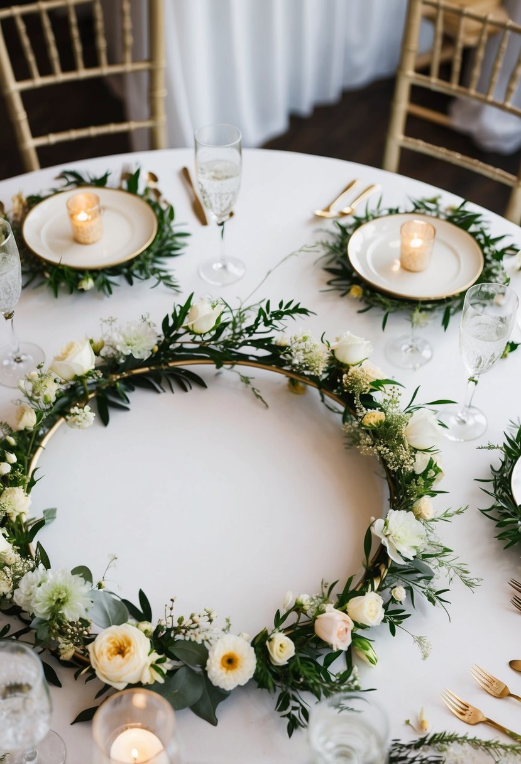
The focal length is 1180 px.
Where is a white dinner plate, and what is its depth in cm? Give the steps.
Position in the image: (425, 283)
Edges: (347, 249), (482, 267)
Apparent size = sqrt((482 - 347)^2 + (267 - 249)^2) = 136 px
Actual size: about 20.0 cm
Distance from the camera = focal length * actual size / apparent size = 1180 * 20.0 / 136 = 173.5 cm
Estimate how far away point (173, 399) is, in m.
1.621
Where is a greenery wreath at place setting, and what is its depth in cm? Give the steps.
Position in the image: (411, 306)
Edges: (325, 271), (518, 249)
Apparent size = sqrt((518 - 325)^2 + (271 - 249)^2) = 194 px
Actual size: about 28.8 cm
Distance from the camera = focal length * actual size / apparent size = 1180 * 28.8 / 194 = 175.2 cm
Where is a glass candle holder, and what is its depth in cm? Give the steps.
Position in the image: (85, 217)
Edges: (82, 191), (88, 243)
Apparent size = sqrt((88 - 82)^2 + (243 - 191)^2) = 52 px
Actual size: about 7.7 cm
Distance from the camera = focal length * actual size / apparent size = 1180 * 7.7 / 52 = 174.7 cm
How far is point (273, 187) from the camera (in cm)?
191.0
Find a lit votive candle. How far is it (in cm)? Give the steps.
Position in the image: (416, 244)
Edges: (413, 269), (419, 220)
Apparent size = sqrt((419 - 413)^2 + (269 - 220)^2) = 49 px
Actual size: about 7.3 cm
Distance from the camera = focal length * actual size / apparent size = 1180 * 7.3 / 49 = 175.8 cm
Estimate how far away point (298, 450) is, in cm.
155.5
